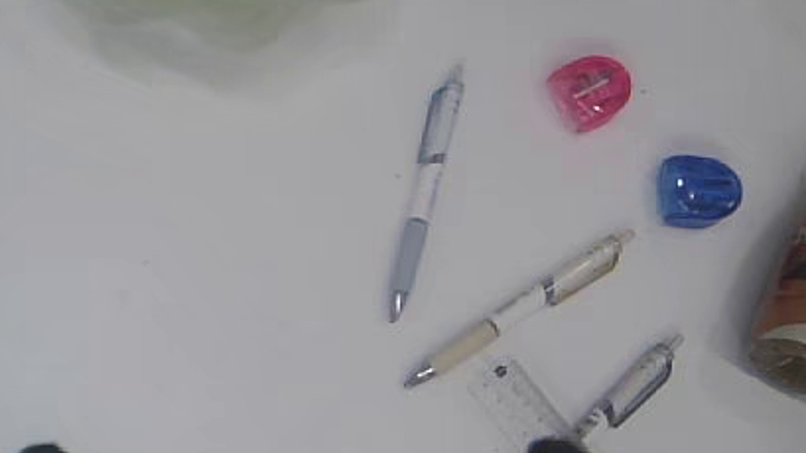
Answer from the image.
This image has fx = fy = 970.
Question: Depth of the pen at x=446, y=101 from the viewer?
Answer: approx. 52.2 centimeters

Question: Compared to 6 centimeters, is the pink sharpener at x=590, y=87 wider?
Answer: no

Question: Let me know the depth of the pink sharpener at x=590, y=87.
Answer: approx. 52.1 centimeters

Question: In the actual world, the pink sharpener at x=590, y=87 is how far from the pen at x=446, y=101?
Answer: approx. 7.7 centimeters

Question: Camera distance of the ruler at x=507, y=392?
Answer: approx. 48.7 centimeters

